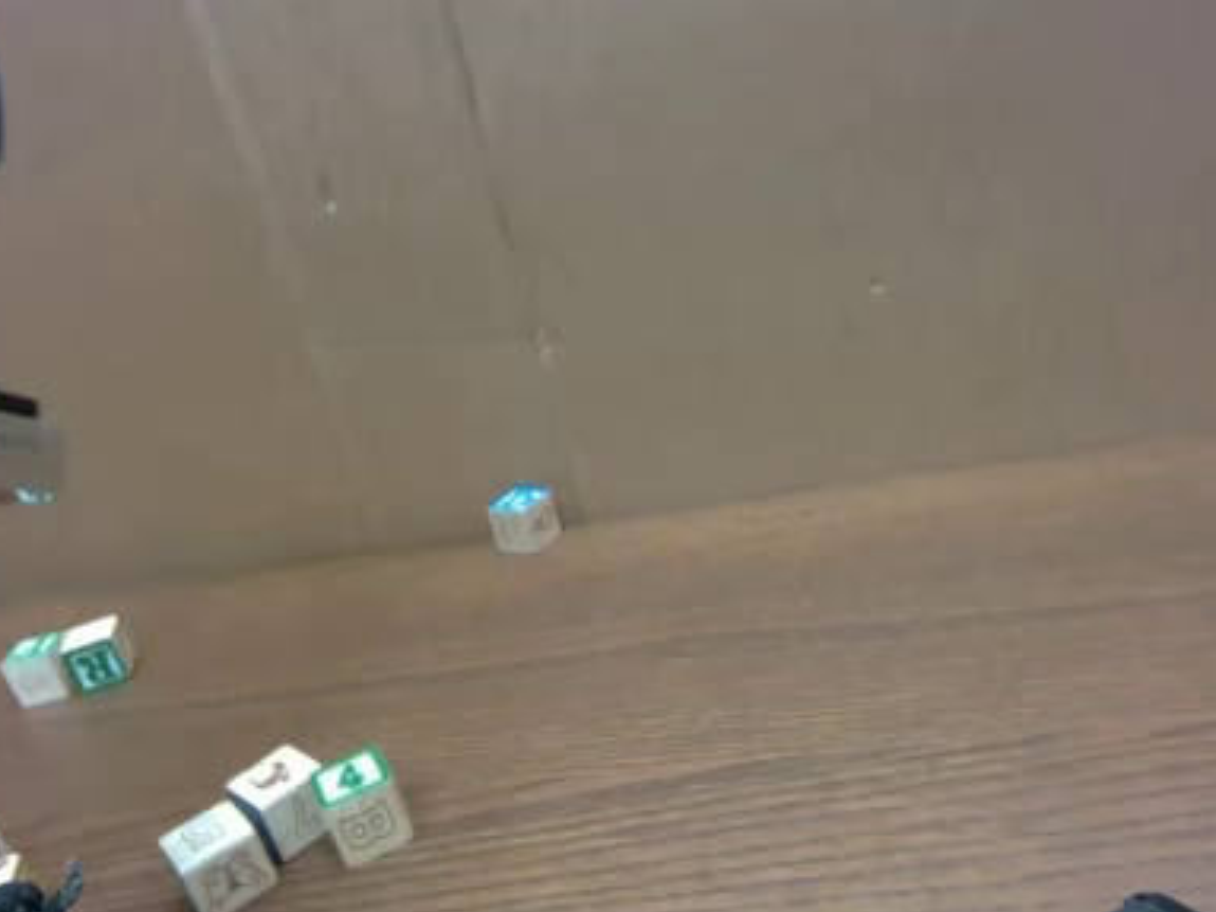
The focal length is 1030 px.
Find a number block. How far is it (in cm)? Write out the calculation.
Pixel: (366, 811)
Endpoints: (343, 760), (383, 853)
Apparent span = sqrt((383 - 343)^2 + (853 - 760)^2) = 101 px
Actual span: about 4.0 cm
Depth = focal length * actual span / apparent span = 1030 * 4.0 / 101 = 40.8 cm
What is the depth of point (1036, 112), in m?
0.506
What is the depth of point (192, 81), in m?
0.574
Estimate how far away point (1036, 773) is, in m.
0.361
